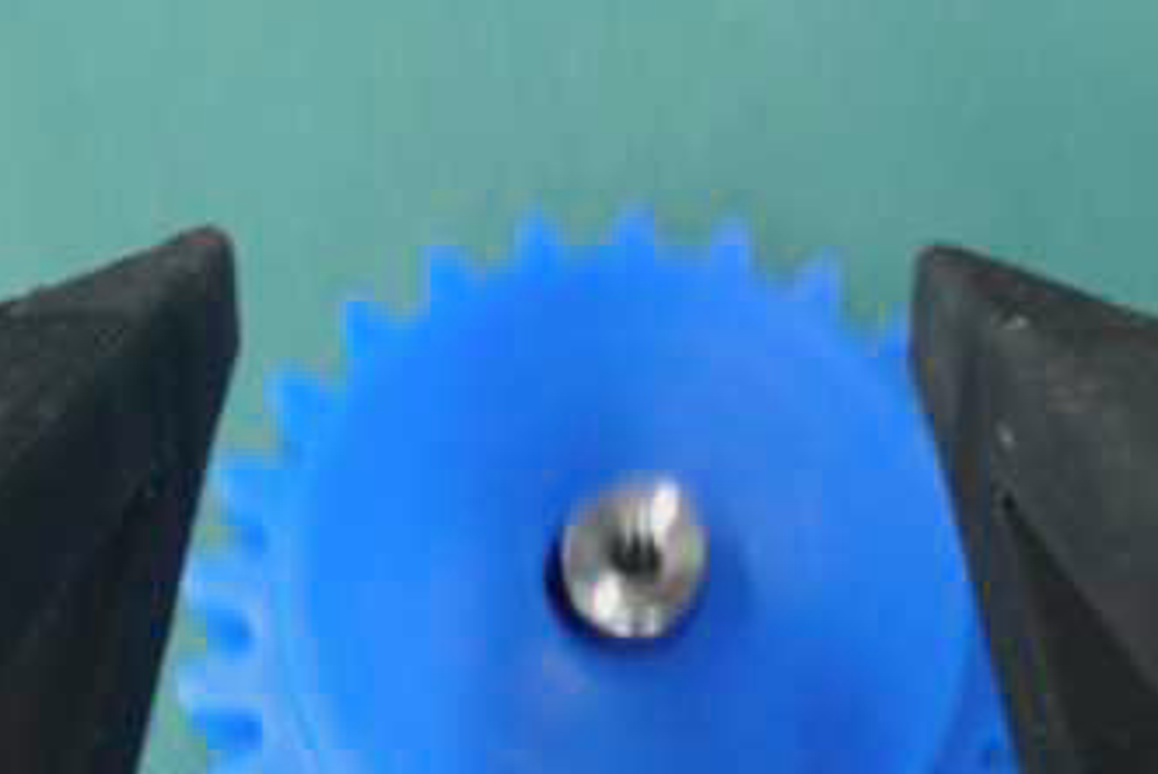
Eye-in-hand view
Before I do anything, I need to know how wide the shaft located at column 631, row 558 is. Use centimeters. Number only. 1.2
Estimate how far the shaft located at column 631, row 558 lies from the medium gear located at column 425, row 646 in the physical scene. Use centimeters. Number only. 1.8
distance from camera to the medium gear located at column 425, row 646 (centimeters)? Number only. 18.6
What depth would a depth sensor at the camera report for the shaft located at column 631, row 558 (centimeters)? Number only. 18.7
